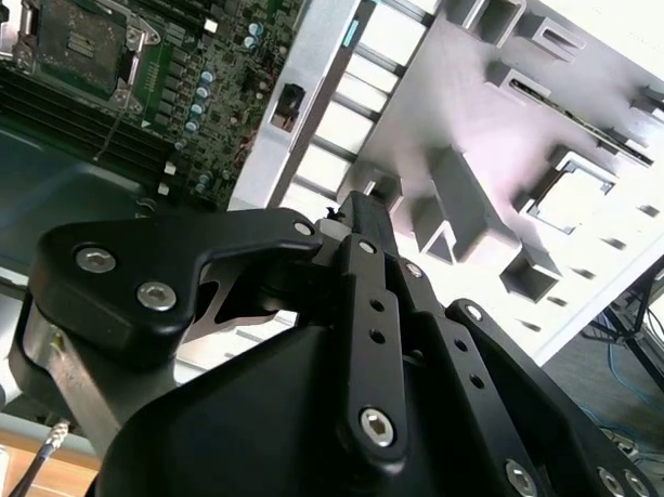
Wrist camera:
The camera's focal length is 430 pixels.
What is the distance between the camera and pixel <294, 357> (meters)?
approximately 0.078 m
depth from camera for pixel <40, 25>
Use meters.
approximately 0.300 m
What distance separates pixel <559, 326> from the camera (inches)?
approximately 18.2 in
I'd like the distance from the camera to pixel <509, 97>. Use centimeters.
approximately 33.2 cm
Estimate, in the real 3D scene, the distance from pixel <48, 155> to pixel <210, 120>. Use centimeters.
approximately 13.7 cm
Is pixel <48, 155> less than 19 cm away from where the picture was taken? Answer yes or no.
no
